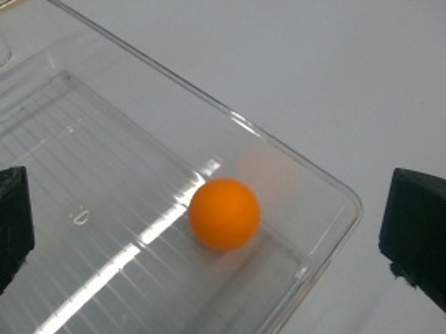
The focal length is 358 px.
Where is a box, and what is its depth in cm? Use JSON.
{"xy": [290, 157], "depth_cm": 24.8}
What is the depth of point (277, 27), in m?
0.335
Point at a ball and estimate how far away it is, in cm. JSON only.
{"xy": [224, 212], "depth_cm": 18.5}
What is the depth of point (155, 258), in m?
0.214
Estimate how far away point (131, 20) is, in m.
0.355
